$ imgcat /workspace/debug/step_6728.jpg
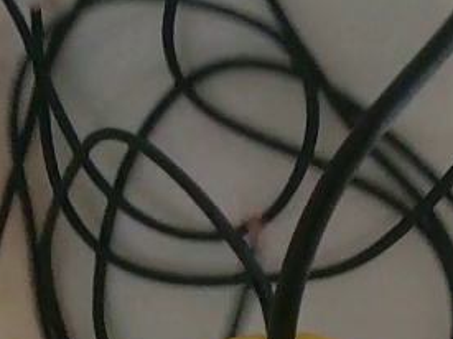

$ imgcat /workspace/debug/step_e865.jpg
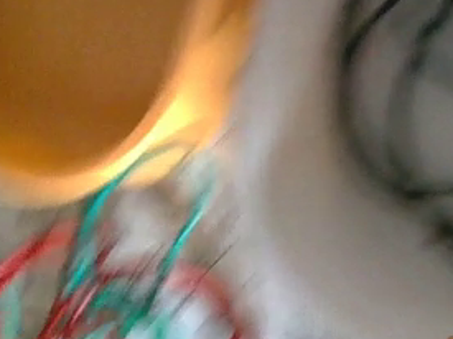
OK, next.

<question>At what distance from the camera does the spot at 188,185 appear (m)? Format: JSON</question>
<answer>{"answer_m": 0.253}</answer>
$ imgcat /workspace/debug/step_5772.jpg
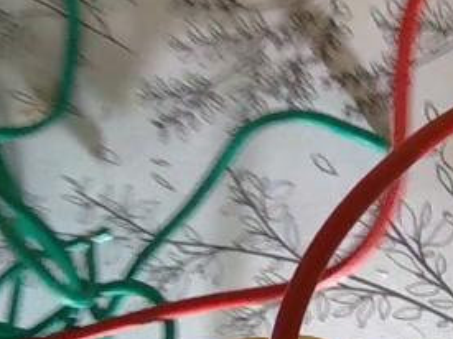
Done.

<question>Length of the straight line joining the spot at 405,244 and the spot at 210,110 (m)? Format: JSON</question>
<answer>{"answer_m": 0.049}</answer>
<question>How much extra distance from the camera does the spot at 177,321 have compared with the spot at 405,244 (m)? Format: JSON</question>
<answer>{"answer_m": 0.026}</answer>
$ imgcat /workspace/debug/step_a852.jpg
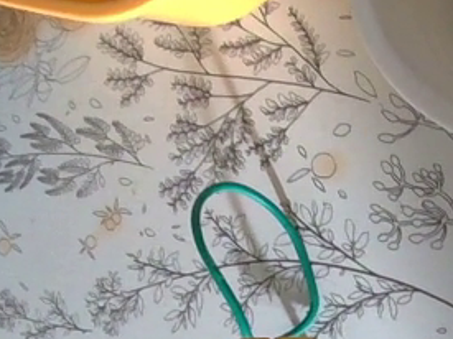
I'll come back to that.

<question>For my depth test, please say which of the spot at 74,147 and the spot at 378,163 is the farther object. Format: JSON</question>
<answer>{"answer": "spot at 74,147"}</answer>
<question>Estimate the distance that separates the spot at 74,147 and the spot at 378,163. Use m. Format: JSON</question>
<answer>{"answer_m": 0.134}</answer>
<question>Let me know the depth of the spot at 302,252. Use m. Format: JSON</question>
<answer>{"answer_m": 0.223}</answer>
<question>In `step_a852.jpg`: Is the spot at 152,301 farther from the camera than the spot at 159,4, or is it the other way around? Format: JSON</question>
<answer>{"answer": "spot at 152,301"}</answer>
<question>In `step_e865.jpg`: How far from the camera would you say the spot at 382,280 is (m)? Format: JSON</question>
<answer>{"answer_m": 0.221}</answer>
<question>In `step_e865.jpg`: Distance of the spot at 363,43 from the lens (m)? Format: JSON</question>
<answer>{"answer_m": 0.230}</answer>
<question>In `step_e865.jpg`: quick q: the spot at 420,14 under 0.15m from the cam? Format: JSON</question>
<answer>{"answer": false}</answer>
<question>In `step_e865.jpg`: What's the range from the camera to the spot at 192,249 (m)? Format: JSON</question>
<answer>{"answer_m": 0.249}</answer>
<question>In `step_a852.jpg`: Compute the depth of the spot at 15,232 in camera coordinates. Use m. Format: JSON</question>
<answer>{"answer_m": 0.296}</answer>
